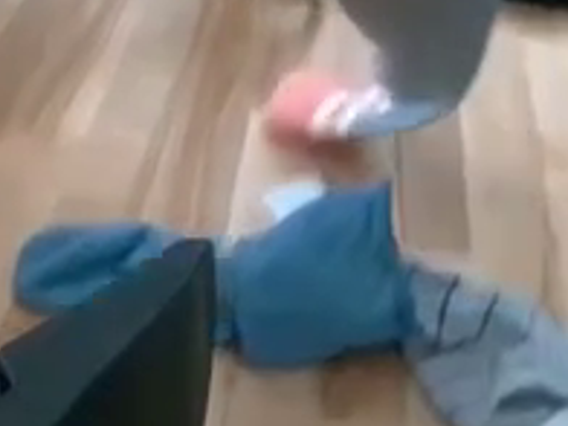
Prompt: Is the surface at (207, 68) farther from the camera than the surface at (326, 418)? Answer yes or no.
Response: yes

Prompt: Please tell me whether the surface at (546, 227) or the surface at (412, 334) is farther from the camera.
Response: the surface at (546, 227)

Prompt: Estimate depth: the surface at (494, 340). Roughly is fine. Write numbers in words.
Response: seventeen inches

